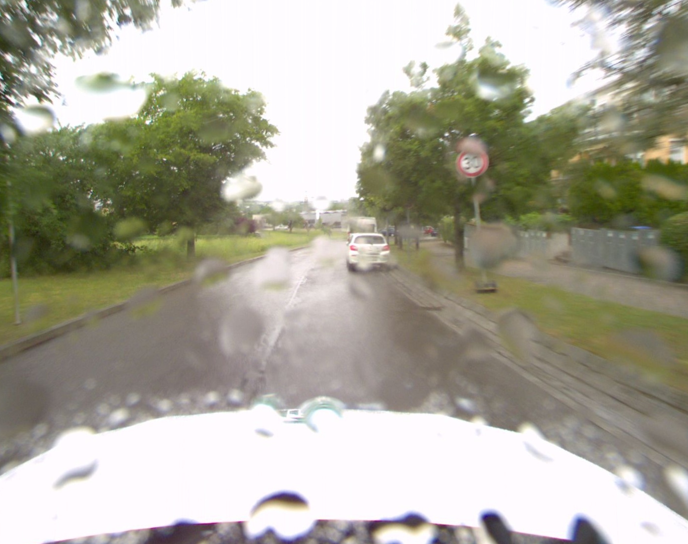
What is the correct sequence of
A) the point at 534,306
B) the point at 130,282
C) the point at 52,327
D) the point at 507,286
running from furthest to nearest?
the point at 130,282 → the point at 507,286 → the point at 534,306 → the point at 52,327

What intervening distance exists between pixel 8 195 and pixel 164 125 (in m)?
11.3

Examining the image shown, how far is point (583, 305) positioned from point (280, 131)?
47.4ft

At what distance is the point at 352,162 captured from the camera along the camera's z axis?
28792mm

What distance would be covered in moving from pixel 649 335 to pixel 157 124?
49.3 feet

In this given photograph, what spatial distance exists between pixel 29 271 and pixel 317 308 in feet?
33.0

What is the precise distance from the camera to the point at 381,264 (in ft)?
62.9

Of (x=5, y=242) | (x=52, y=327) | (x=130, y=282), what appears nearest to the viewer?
(x=5, y=242)

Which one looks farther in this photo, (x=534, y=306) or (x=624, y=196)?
(x=624, y=196)

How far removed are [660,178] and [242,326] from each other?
18.4 meters

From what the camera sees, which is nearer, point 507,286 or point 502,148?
point 507,286

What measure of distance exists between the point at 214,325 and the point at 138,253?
41.3 ft

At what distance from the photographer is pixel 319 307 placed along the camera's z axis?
993cm

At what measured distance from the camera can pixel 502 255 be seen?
976 inches

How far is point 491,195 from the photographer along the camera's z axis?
37.5 ft

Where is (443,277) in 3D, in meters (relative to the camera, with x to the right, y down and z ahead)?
(2.53, 0.09, 13.09)

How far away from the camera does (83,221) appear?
555 inches

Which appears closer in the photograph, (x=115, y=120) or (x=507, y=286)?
(x=507, y=286)

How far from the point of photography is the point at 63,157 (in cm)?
1372

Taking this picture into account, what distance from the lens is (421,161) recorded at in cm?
1230

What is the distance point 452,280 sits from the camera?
12.3 m

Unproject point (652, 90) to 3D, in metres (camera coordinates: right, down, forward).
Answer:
(3.36, -1.99, 5.55)

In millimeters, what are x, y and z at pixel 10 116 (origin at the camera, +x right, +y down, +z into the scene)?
(-4161, -1898, 5414)
